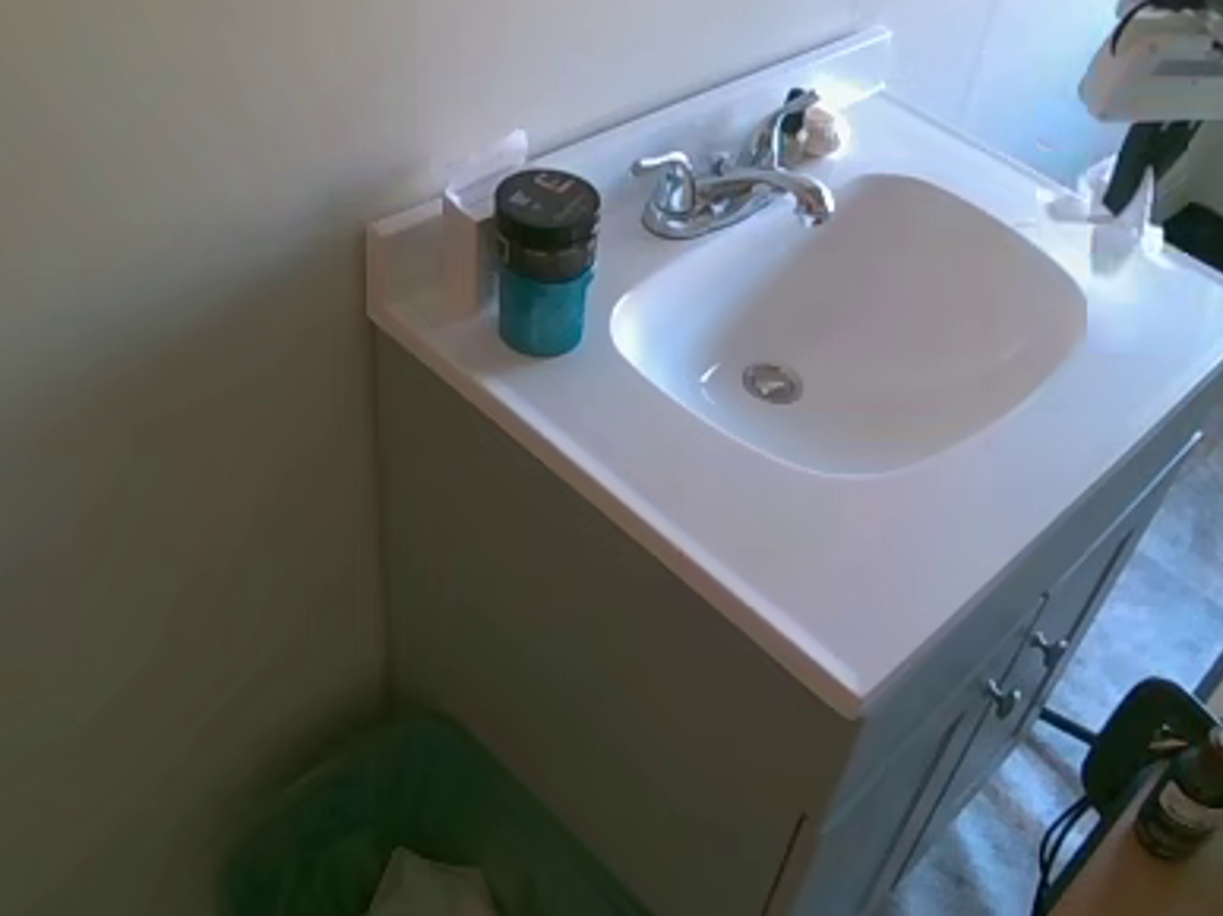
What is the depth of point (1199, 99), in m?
0.933
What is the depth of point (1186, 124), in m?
0.961
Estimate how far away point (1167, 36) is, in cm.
87.2
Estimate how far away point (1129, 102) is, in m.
0.905
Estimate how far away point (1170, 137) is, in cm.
96.5
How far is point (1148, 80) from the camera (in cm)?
89.6
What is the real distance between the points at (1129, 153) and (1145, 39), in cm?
13.3
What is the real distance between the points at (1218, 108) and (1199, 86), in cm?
3.9
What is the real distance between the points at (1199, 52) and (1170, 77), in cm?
2.5
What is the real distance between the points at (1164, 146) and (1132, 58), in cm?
12.0
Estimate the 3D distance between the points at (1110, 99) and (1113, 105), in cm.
0.8
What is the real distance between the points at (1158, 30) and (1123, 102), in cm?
5.5
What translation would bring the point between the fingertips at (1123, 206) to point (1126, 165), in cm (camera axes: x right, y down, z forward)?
-0.9, -2.8, -3.3
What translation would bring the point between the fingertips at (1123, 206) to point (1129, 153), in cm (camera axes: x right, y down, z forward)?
-0.9, -3.6, -4.0
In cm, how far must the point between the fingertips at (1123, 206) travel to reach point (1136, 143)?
6.6
